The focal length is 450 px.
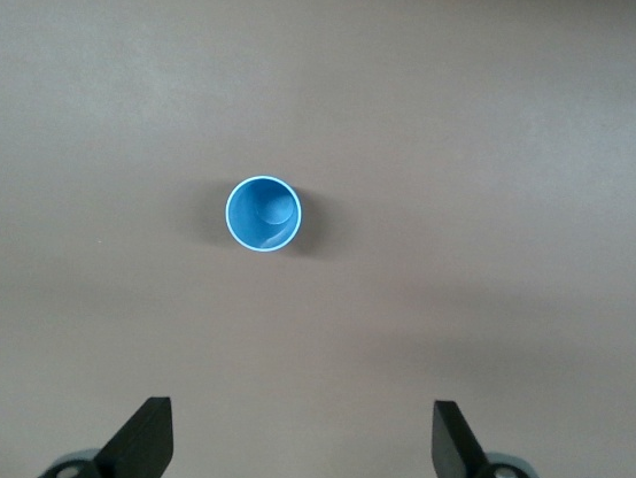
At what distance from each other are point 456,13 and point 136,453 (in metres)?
0.563

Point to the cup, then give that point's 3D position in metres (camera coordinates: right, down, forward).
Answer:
(263, 214), at (-0.068, -0.031, 0.567)

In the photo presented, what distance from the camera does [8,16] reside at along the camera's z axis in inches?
21.26

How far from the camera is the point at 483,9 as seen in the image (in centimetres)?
52.4

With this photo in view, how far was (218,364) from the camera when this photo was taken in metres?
0.609

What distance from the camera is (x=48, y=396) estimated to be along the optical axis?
622 millimetres

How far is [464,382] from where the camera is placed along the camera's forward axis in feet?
1.988

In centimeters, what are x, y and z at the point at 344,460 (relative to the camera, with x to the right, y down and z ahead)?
(3.9, 31.9, 63.0)

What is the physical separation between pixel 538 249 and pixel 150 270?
0.511 m

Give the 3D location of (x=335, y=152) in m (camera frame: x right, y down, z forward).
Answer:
(0.023, -0.108, 0.557)

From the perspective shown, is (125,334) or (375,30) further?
(125,334)

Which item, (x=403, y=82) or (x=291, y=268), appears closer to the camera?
(x=403, y=82)

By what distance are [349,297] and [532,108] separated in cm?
33.1

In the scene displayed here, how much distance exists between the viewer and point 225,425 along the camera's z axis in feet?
2.049

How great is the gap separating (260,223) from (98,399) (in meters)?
0.342

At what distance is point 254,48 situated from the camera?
0.539 meters

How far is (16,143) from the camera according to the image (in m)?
0.565

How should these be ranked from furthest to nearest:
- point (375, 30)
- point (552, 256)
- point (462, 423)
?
1. point (552, 256)
2. point (375, 30)
3. point (462, 423)
